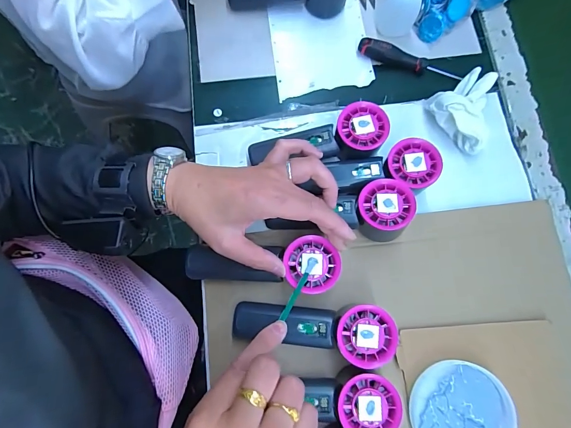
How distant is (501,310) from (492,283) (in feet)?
0.10

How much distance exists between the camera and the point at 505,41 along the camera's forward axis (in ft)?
1.52

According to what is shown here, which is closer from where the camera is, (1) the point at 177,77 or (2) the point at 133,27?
(2) the point at 133,27

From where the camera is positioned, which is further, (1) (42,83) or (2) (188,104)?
(1) (42,83)

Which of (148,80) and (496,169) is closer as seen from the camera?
(496,169)

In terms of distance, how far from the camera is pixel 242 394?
21.8 centimetres

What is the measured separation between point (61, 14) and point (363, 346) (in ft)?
1.45

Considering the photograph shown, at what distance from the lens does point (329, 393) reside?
312 mm

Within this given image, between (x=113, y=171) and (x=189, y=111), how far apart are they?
0.49 m

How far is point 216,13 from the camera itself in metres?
0.46

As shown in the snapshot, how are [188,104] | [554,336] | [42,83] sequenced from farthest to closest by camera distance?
[42,83] > [188,104] > [554,336]

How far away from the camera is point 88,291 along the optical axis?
0.36 metres

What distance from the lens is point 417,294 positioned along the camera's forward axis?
1.237 ft

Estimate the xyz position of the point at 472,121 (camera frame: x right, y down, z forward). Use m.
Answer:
(0.217, -0.108, 0.386)

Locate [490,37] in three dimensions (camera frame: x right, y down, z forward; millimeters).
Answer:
(287, -247, 466)

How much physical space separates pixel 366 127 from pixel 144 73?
426mm

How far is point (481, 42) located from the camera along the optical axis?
1.504 ft

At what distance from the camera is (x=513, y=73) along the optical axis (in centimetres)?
44.8

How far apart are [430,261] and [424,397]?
0.14 m

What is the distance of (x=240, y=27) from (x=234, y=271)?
33.7 centimetres

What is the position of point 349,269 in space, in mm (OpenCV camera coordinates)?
(73, 63, 382)

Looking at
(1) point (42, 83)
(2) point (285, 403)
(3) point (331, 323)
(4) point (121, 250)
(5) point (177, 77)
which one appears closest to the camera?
(2) point (285, 403)

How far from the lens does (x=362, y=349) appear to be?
1.025 feet
